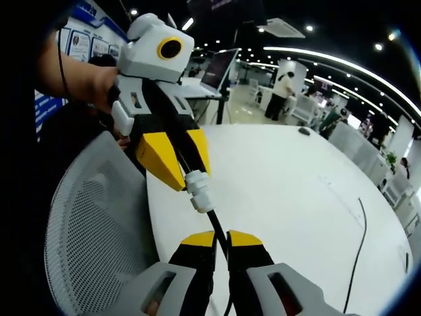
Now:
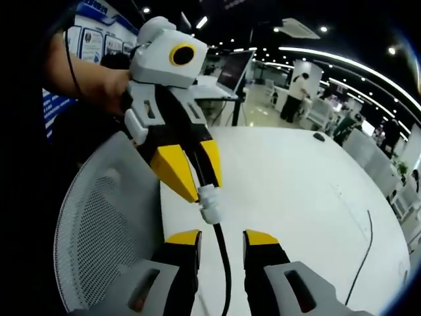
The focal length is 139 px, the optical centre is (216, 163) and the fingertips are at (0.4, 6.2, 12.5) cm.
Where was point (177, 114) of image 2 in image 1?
[163, 105]
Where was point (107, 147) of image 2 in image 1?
[94, 145]
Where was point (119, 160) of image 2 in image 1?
[106, 162]
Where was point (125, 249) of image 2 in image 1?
[116, 253]
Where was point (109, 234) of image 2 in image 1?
[99, 237]
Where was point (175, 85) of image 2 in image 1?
[162, 79]
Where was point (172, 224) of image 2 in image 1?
[160, 223]
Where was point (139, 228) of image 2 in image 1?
[129, 232]
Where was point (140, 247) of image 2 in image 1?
[131, 251]
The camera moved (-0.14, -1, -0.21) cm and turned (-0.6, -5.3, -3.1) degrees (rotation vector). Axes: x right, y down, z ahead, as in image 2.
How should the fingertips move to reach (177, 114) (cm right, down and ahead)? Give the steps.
Same point in image 1: (163, 105)
Lens distortion: significant, but it mostly cancels in the depth
Corrected for the turn = (163, 105) rotated by (0.6, 5.3, 3.1) degrees = (180, 103)
Parallax in y = 103 - 114 = -11 px
Pixels from centre = 103 - 163 = -60 px
Depth = (focal length · move down - pixels from centre · move ahead) / parallax = (139 · (-1) - (-60) · (-0.21)) / (-11) = (-139 - 12.6) / (-11) = -151.6 / (-11) = 13.8 cm
Right of the camera ≈ -4.2 cm
Down from the camera ≈ -5.2 cm
Offset = (right, down, depth) - fingertips = (-4.2, -5.2, 13.8) - (0.4, 6.2, 12.5) = (-4.6, -11.4, 1.3) cm
Between the fingers? no
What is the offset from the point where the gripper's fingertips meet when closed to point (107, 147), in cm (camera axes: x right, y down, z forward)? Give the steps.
Same point in image 1: (94, 145)
Lens distortion: too large to triangulate
Depth by eye ≈ 20.5 cm
Right of the camera ≈ -20.9 cm
Down from the camera ≈ -3.0 cm
Offset = (right, down, depth) - fingertips = (-20.9, -3.0, 20.5) - (0.4, 6.2, 12.5) = (-21.3, -9.2, 8.0) cm
Between the fingers? no
